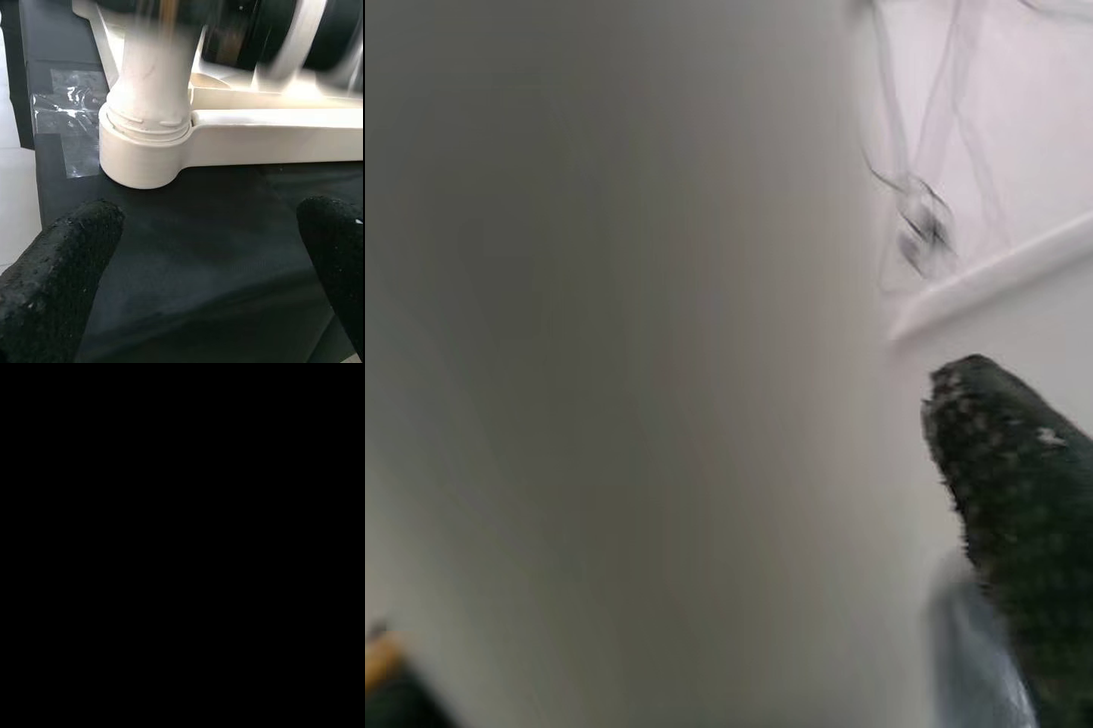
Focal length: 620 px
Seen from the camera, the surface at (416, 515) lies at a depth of 9.6cm.
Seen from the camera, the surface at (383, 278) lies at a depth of 8.8cm.
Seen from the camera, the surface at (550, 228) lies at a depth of 8.9cm.
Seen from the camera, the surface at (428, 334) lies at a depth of 9.0cm.
